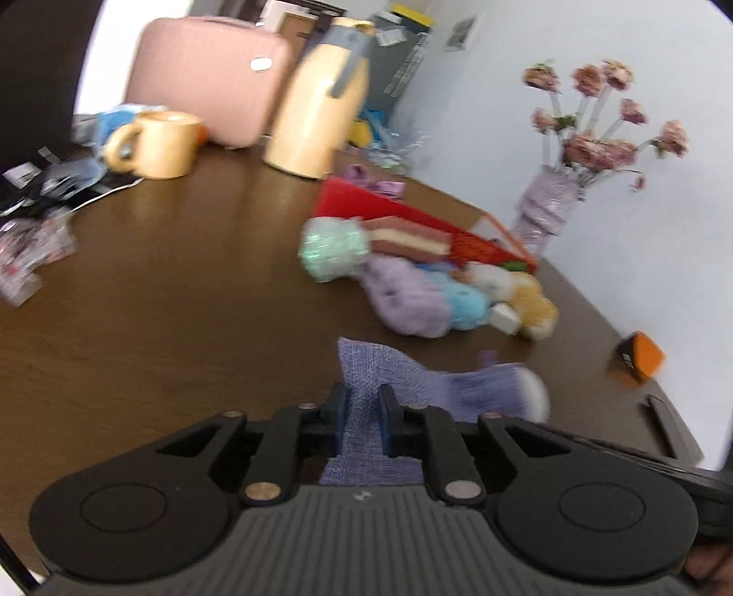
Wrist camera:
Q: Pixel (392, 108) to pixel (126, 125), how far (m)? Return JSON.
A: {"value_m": 2.977}
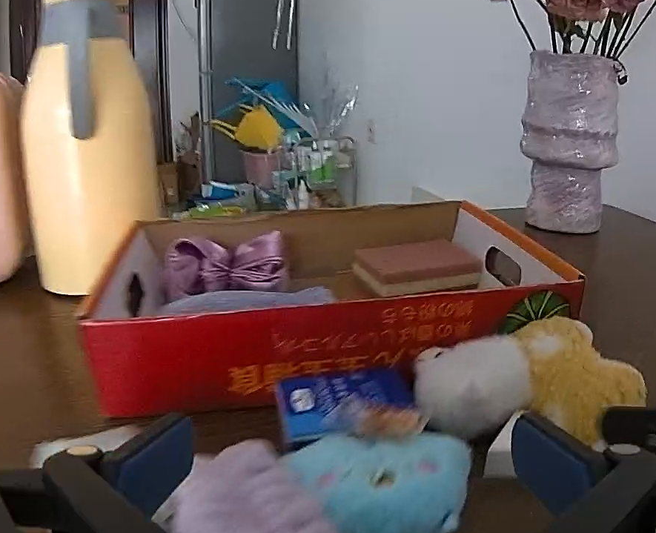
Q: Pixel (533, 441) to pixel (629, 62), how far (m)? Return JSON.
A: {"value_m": 0.861}
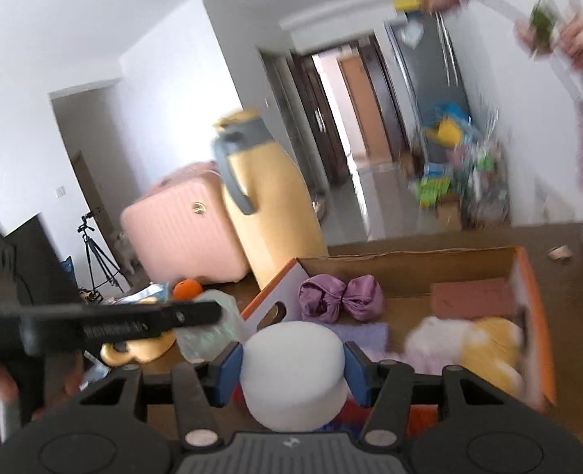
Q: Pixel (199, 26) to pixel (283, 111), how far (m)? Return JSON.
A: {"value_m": 1.445}
